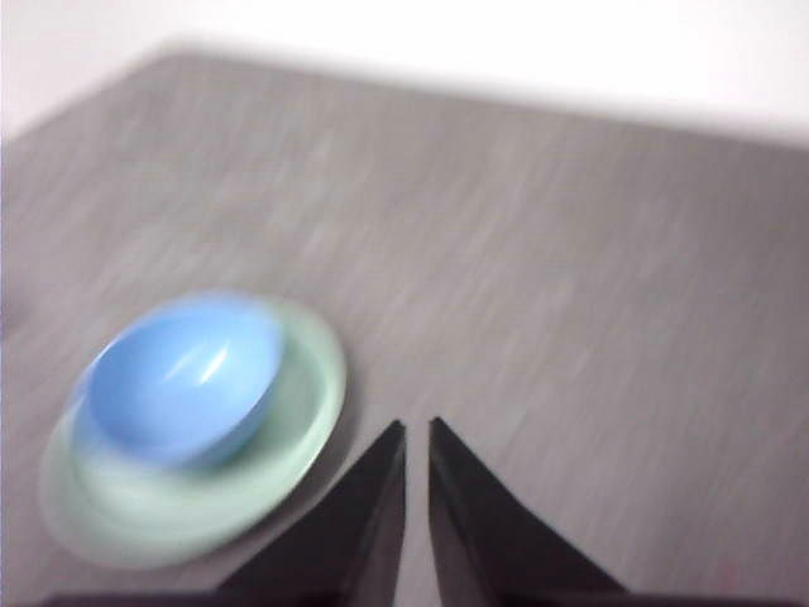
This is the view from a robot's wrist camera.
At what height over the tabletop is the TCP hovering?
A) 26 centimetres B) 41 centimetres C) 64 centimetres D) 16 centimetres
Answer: A
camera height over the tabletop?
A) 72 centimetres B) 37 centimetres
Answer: B
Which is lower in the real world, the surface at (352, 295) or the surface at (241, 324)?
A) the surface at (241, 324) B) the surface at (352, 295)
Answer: B
